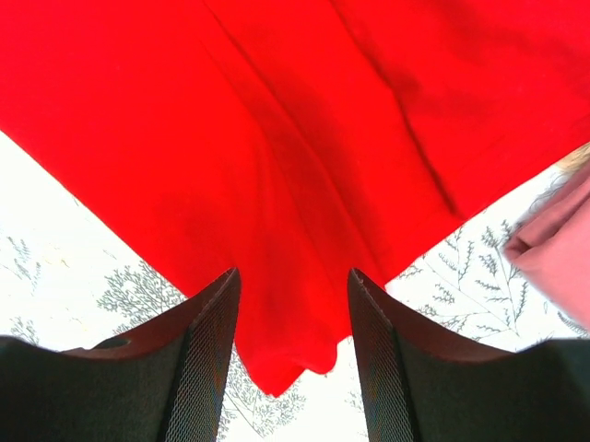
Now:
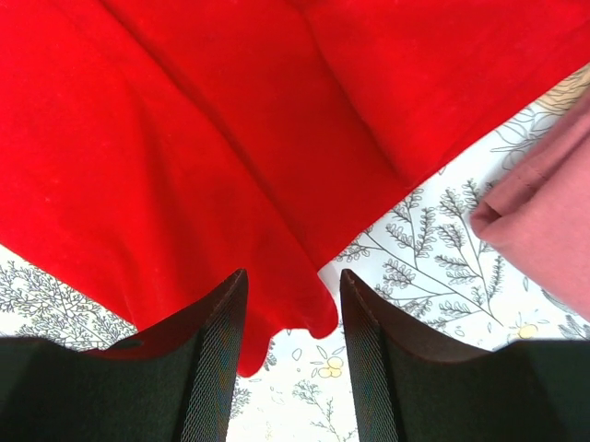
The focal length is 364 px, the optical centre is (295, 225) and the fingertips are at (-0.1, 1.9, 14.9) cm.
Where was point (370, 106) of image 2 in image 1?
[439, 158]
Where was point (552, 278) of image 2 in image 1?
[570, 297]
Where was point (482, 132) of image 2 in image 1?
[517, 183]
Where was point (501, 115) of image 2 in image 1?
[532, 172]
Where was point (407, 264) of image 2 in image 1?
[452, 286]
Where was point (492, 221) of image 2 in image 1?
[523, 251]
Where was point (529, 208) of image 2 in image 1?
[554, 241]
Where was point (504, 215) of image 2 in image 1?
[534, 247]
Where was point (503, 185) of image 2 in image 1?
[531, 224]
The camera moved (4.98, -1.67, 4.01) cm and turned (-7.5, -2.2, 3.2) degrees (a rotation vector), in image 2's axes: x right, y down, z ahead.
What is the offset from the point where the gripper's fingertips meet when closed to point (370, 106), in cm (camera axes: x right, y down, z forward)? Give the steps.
Match in image 1: (439, 158)
Lens distortion: small
Corrected for the turn = (439, 158) rotated by (7.5, 2.2, -3.2) degrees = (455, 97)
Parallax in x = 455 - 370 = 85 px
Pixels from centre = 455 - 295 = 160 px
Depth = (focal length · move right - pixels from centre · move ahead) / parallax = (364 · 4.98 - 160 · 4.01) / 85 = (1812.72 - 641.6) / 85 = 1171.12 / 85 = 13.8 cm
Right of the camera = (x - centre x) · depth / focal length = (370 - 295) · 13.8 / 364 = 2.8 cm
Down from the camera = (y - centre y) · depth / focal length = (106 - 225) · 13.8 / 364 = -4.5 cm
Offset = (right, down, depth) - fingertips = (2.8, -4.5, 13.8) - (-0.1, 1.9, 14.9) = (2.9, -6.4, -1.1) cm
Would the fingertips close on that exact spot? no
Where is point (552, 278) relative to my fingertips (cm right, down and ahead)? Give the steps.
Match in image 1: (570, 297)
Lens distortion: small
Corrected for the turn = (570, 297) rotated by (7.5, 2.2, -3.2) degrees = (591, 234)
Parallax in y = 234 - 278 = -44 px
Pixels from centre = 234 - 225 = 9 px
Depth = (focal length · move down - pixels from centre · move ahead) / parallax = (364 · (-1.67) - 9 · 4.01) / (-44) = (-607.88 - 36.09) / (-44) = -643.97 / (-44) = 14.6 cm
Right of the camera ≈ 10.5 cm
Down from the camera ≈ 2.2 cm
Offset = (right, down, depth) - fingertips = (10.5, 2.2, 14.6) - (-0.1, 1.9, 14.9) = (10.6, 0.3, -0.3) cm
Would the fingertips close on that exact spot? no
